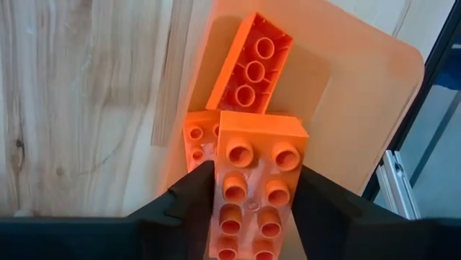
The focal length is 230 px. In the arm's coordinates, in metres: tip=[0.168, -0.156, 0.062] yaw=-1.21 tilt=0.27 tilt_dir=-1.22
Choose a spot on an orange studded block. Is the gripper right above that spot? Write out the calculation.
Orange studded block: at (242, 91)
Going straight down, the gripper lands at: (253, 172)
Offset right in the picture ~ 0.010 m (as if seen from straight overhead; perspective puts the point's pixel left of the landing spot)
Offset up in the picture ~ 0.028 m
Picture right, in the arm's axes = (cos(yaw), sin(yaw)) = (cos(-1.21), sin(-1.21)) = (0.353, -0.936)
Picture up, in the arm's axes = (-sin(yaw), cos(yaw)) = (0.936, 0.353)
Move = offset right * picture right + offset up * picture up = 0.010 * (0.353, -0.936) + 0.028 * (0.936, 0.353) = (0.030, 0.001) m
Target = tip + move = (0.168, -0.156) + (0.030, 0.001) = (0.198, -0.155) m
Distance to move = sqrt(0.030**2 + 0.001**2) = 0.030 m
Lined up (within 0.02 m)? 0.030 >= 0.02, so no
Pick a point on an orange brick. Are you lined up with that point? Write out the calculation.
Orange brick: at (200, 129)
Going straight down, the gripper lands at: (253, 172)
Offset right in the picture ~ -0.017 m
Offset up in the picture ~ 0.005 m
Picture right, in the arm's axes = (cos(yaw), sin(yaw)) = (cos(-1.21), sin(-1.21)) = (0.353, -0.936)
Picture up, in the arm's axes = (-sin(yaw), cos(yaw)) = (0.936, 0.353)
Move = offset right * picture right + offset up * picture up = -0.017 * (0.353, -0.936) + 0.005 * (0.936, 0.353) = (-0.001, 0.018) m
Target = tip + move = (0.168, -0.156) + (-0.001, 0.018) = (0.167, -0.138) m
Distance to move = sqrt((-0.001)**2 + 0.018**2) = 0.018 m
Lined up (within 0.02 m)? 0.018 < 0.02, so yes
